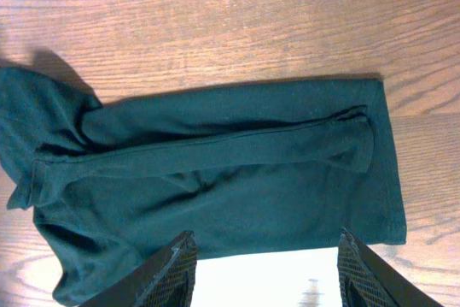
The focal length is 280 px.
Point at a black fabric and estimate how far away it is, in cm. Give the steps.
Location: (254, 165)
Edges: (15, 190), (389, 125)
Apparent span = √((389 − 15)² + (190 − 125)²) = 380 px
True span ≈ 53.0 cm
Depth = focal length × true span ÷ apparent span = 280 × 53.0 ÷ 380 = 39.1 cm
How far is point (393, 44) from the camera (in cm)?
35.2
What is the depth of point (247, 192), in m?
0.397
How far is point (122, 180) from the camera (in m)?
0.417
